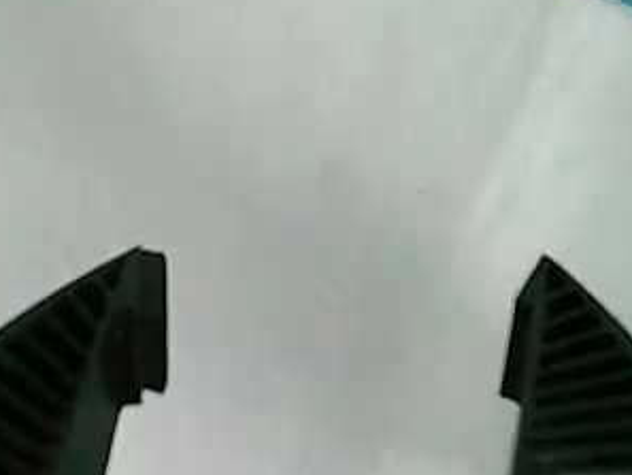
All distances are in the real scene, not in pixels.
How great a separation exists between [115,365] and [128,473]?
15.8 centimetres

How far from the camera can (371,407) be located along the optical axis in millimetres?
252

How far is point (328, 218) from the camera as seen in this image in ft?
0.79

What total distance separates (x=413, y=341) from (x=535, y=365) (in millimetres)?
138

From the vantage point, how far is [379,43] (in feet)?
0.75

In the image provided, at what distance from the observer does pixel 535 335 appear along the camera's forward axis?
0.11 meters

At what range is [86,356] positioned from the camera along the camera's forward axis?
4.27 inches

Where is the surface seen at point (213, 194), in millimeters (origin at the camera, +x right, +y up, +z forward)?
(-26, 11, 243)

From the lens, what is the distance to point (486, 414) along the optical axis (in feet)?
0.82

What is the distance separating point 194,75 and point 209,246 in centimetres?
4.4

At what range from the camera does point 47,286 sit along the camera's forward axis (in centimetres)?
25.5

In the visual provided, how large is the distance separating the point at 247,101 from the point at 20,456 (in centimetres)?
15.3

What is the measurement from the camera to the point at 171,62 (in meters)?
0.24

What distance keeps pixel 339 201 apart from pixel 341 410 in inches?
2.14

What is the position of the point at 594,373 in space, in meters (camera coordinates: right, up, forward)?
(0.029, -0.014, 0.107)

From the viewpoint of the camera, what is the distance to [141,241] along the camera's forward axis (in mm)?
249

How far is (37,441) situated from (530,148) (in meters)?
0.16

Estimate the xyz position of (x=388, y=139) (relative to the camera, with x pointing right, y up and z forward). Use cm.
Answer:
(1.8, 2.4, 23.5)
